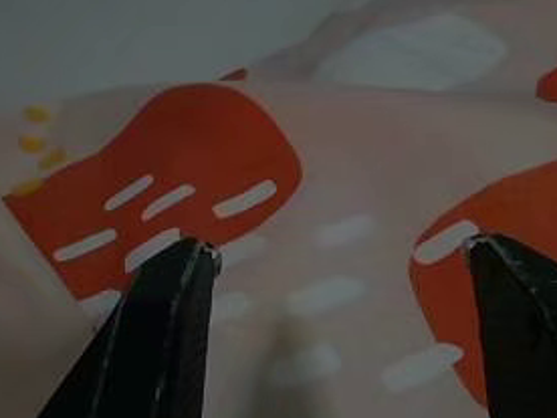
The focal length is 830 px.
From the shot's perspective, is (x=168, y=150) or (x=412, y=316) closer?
(x=412, y=316)

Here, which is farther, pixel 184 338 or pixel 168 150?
pixel 168 150

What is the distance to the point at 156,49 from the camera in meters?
0.349

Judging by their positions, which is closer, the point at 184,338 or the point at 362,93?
the point at 184,338

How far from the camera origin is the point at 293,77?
0.208 m

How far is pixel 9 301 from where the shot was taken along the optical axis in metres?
0.156

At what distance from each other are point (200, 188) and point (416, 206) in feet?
0.154

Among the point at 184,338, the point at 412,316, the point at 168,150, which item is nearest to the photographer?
the point at 184,338

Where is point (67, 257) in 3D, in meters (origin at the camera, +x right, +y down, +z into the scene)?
(-0.043, 0.010, 0.170)

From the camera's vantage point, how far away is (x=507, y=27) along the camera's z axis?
0.678ft

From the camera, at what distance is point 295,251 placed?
0.541 feet

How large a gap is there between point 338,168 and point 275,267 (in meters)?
0.029

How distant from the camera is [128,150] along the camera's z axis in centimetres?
19.3

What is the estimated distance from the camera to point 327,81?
20.3 cm

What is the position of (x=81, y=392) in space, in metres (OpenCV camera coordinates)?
(-0.018, 0.017, 0.078)

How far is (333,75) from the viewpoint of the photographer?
0.206 metres

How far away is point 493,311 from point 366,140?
8.5 centimetres

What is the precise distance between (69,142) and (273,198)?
0.058 meters

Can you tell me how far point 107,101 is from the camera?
0.217 meters

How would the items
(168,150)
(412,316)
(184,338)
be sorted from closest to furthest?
(184,338) < (412,316) < (168,150)

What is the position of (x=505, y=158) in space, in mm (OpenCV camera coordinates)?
(47, -11, 171)

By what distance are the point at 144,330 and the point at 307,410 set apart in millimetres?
67

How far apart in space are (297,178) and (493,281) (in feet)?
0.265
